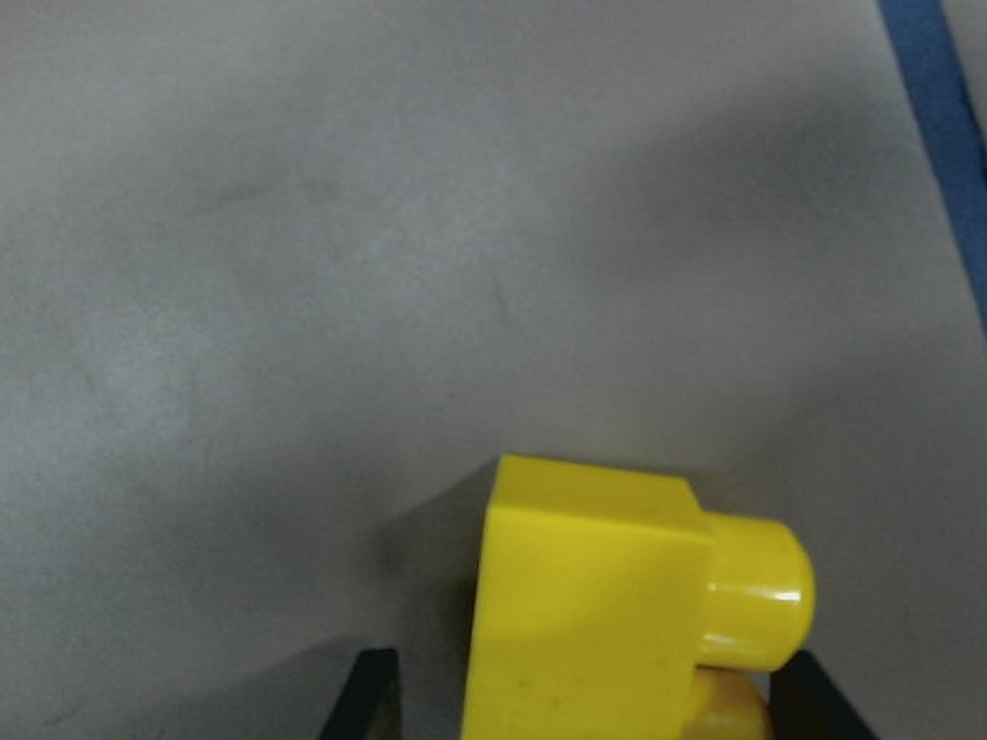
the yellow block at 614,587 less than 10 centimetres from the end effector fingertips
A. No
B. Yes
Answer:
B. Yes
